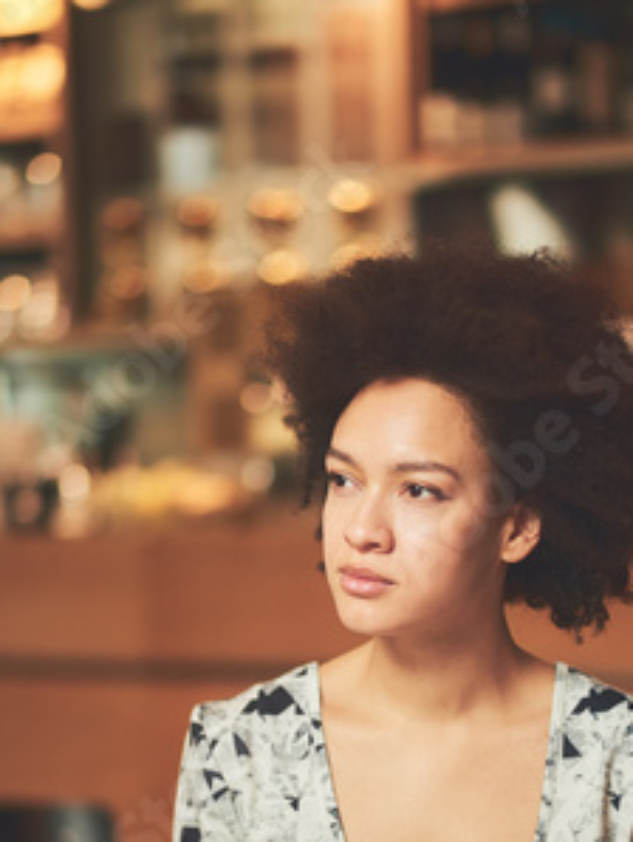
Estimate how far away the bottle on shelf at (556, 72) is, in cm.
529.3
